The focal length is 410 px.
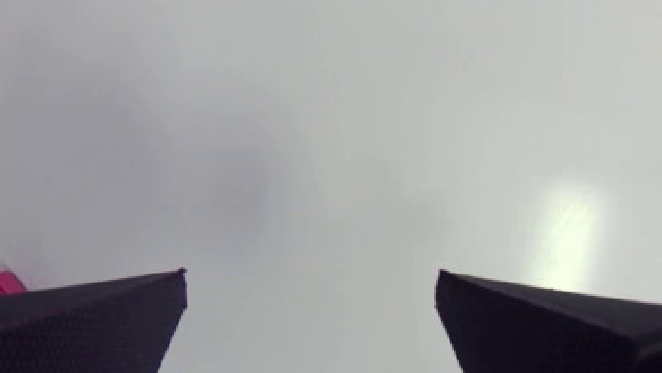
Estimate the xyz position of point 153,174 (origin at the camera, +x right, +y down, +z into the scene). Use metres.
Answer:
(-0.115, -0.007, 0.249)

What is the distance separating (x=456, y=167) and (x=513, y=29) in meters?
0.10

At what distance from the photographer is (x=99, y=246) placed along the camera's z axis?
0.836 feet

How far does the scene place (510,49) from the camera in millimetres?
223

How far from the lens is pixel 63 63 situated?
0.26m

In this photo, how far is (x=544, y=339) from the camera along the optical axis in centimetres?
6.4

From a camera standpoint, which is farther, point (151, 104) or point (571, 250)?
point (151, 104)

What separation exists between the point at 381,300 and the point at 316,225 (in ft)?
0.19

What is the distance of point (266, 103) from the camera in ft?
0.79

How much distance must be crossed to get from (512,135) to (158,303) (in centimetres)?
20.7

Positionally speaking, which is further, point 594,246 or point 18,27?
point 18,27

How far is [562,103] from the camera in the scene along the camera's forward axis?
22.0cm

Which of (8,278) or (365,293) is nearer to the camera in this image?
(365,293)

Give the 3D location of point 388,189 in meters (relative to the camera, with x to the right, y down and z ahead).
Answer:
(0.033, 0.002, 0.232)

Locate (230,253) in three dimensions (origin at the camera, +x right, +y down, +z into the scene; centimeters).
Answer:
(-6.1, 4.1, 24.3)

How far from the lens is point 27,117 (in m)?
0.26

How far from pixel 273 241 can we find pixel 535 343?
0.19 metres

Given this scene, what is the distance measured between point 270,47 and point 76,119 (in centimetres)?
15.5

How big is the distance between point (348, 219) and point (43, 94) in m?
0.26

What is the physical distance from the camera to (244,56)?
0.791ft

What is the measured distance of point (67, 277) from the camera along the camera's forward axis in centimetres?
25.9
